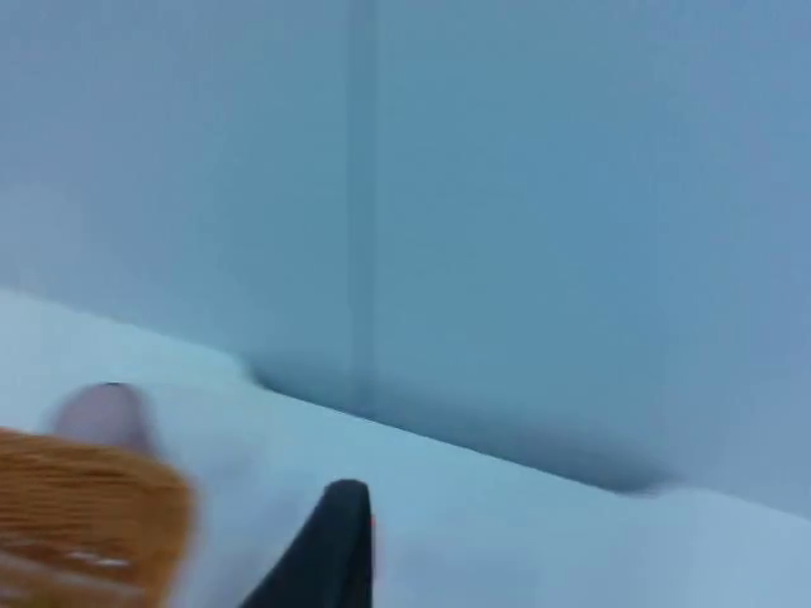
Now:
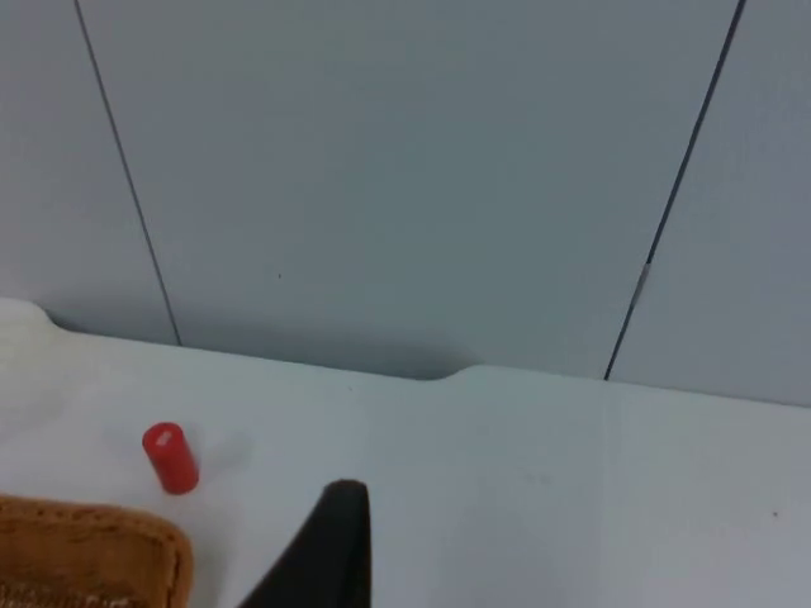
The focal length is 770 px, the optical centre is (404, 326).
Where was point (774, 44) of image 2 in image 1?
out of view
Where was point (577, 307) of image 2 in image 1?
[792, 421]
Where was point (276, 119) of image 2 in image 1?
[487, 198]
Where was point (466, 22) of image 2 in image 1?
[725, 115]
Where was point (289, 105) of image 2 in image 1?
[504, 185]
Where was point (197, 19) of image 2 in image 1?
[424, 95]
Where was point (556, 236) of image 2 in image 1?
[784, 345]
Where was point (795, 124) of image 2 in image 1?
out of view
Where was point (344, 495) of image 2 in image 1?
on the gripper
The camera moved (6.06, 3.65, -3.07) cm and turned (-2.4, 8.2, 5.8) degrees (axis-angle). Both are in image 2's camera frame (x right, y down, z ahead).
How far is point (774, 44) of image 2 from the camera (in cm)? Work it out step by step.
Same point in image 1: out of view, so can't triangulate
Depth by eye ~ 44.4 cm
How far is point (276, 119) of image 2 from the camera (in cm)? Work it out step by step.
Same point in image 1: (487, 198)
Lens distortion: small
Corrected for the turn = (487, 198) rotated by (2.4, -8.2, -5.8) degrees = (362, 163)
Shift in x = 362 - 276 = 86 px
Pixels from centre = 362 - 404 = -42 px
Depth = (focal length * move right - pixels from centre * move ahead) / shift = (770 * 6.06 - (-42) * (-3.07)) / 86 = (4666.2 - 128.94) / 86 = 4537.26 / 86 = 52.8 cm
